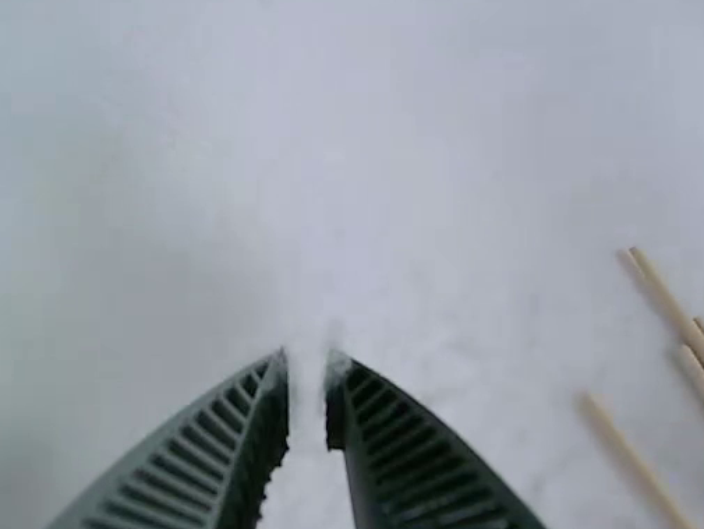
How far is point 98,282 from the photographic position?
22.7 cm

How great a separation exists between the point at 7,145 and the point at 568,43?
0.826 ft

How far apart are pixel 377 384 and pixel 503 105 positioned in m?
0.194

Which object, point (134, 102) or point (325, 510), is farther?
point (134, 102)

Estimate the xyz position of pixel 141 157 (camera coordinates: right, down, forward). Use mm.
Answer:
(-86, -44, 252)

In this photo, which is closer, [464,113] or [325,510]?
[325,510]

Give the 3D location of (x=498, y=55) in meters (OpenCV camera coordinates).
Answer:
(0.068, -0.097, 0.293)

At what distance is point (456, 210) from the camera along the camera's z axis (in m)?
0.254

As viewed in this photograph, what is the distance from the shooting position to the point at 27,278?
0.737 ft

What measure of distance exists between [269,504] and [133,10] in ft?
0.737

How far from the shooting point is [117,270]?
0.230m

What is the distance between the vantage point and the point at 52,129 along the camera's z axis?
0.254 meters

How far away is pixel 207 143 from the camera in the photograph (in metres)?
0.258

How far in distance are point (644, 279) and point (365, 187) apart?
0.113 metres

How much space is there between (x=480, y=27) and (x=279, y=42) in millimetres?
96

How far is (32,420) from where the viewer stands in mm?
204

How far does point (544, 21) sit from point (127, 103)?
0.198 meters

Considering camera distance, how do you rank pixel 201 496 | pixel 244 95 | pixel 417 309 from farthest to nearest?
1. pixel 244 95
2. pixel 417 309
3. pixel 201 496

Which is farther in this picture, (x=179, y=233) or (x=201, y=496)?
(x=179, y=233)

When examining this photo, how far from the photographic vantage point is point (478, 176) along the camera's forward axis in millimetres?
262

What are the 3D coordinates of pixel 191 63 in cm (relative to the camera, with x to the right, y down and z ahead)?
(-7.1, -8.9, 27.5)

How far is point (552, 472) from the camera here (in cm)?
21.4

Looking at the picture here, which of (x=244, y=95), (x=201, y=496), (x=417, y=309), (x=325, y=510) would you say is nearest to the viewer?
(x=201, y=496)
